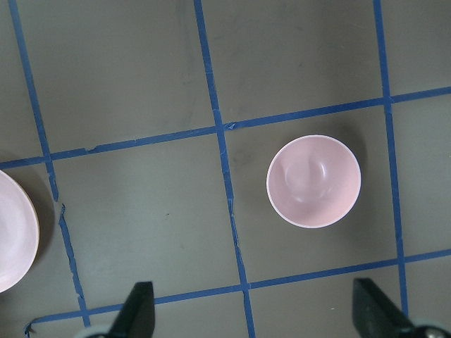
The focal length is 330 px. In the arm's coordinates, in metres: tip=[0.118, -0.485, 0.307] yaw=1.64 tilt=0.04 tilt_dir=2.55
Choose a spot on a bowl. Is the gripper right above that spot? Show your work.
Bowl: pixel (313, 172)
Where the gripper would land: (232, 194)
Gap right in the image ≈ 0.114 m
Gap up in the image ≈ 0.029 m
Image right, in the arm's axes = (cos(yaw), sin(yaw)) = (cos(1.64), sin(1.64)) = (-0.069, 0.998)
Image up, in the arm's axes = (-sin(yaw), cos(yaw)) = (-0.998, -0.069)
Move = gap right × image right + gap up × image up = 0.114 × (-0.069, 0.998) + 0.029 × (-0.998, -0.069) = (-0.037, 0.112) m
Goal = tip + move = (0.118, -0.485) + (-0.037, 0.112) = (0.081, -0.373) m
Length of the move = √((-0.037)² + 0.112²) = 0.118 m
Lined up (within 0.02 m)? 0.118 ≥ 0.02, so no
